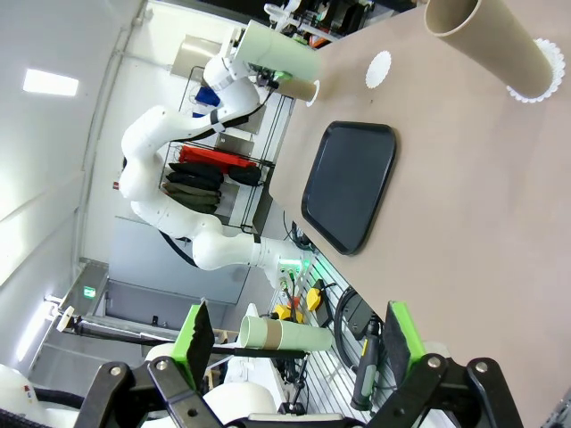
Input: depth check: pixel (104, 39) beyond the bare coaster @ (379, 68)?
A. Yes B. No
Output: A
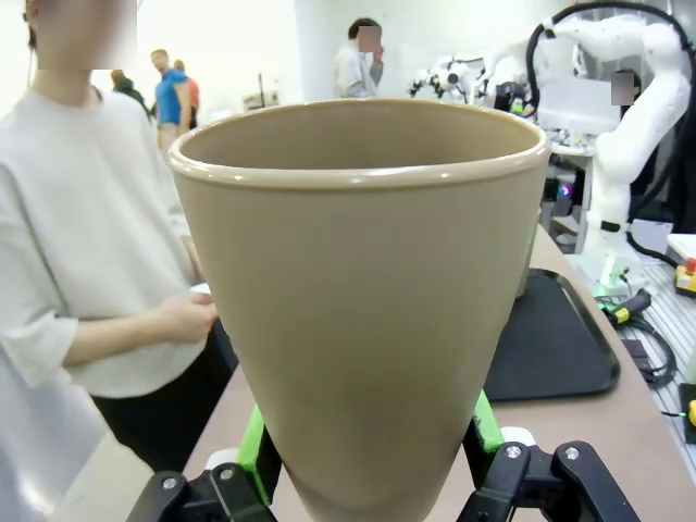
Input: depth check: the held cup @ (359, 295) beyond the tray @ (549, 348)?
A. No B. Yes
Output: A
